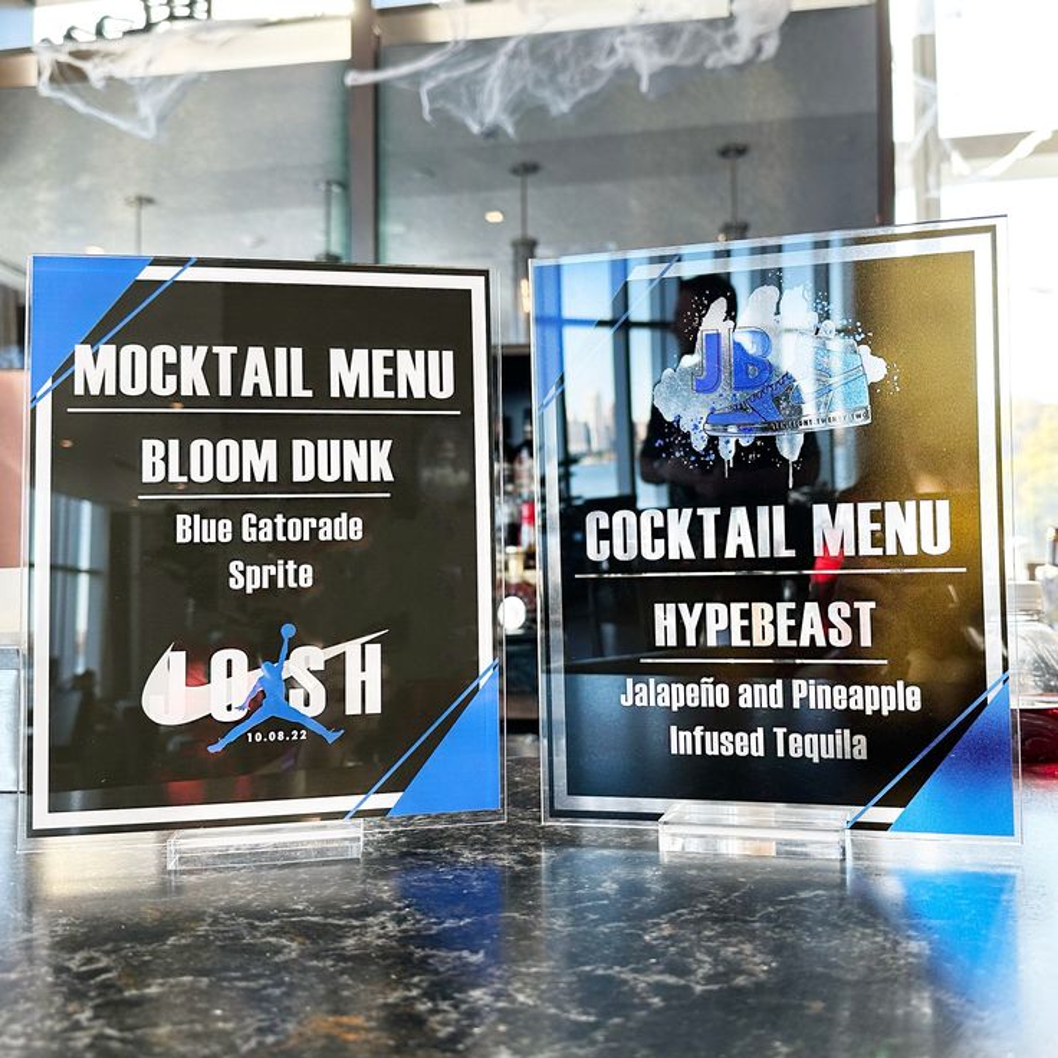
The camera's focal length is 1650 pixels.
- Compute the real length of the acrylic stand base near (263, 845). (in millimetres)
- 83 millimeters end to end.
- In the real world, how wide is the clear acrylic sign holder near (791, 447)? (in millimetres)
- Looks like 201 millimeters.
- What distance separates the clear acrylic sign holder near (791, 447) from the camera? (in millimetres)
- 707 millimeters from the camera.
